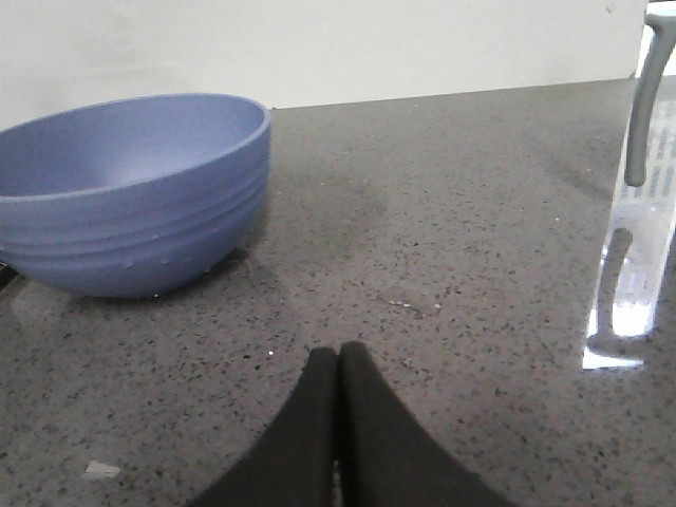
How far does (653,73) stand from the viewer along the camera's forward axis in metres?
0.260

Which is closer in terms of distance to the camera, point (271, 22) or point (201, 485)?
point (201, 485)

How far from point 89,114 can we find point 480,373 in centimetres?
26.3

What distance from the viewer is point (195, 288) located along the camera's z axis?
10.31 inches

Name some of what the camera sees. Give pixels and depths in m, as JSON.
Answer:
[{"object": "grey counter", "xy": [444, 233], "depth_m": 0.289}, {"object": "light blue bowl", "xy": [132, 190], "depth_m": 0.192}]

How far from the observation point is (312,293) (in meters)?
0.250

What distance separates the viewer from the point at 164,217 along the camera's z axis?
20.5 centimetres

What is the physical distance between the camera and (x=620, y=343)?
20.4 cm

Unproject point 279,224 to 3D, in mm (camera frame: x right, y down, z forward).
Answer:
(-39, -11, 317)

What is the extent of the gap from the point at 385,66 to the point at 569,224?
316 millimetres

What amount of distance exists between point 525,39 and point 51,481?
53.4 cm

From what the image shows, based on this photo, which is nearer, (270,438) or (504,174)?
(270,438)

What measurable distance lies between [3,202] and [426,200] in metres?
0.226

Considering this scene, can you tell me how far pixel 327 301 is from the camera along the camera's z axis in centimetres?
24.3

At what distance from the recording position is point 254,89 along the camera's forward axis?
0.550 metres

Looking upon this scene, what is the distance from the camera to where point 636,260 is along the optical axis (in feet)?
0.827

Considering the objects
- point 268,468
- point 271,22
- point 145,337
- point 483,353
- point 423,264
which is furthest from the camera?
point 271,22

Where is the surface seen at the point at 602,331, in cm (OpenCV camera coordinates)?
(10.5, 3.6, 21.0)
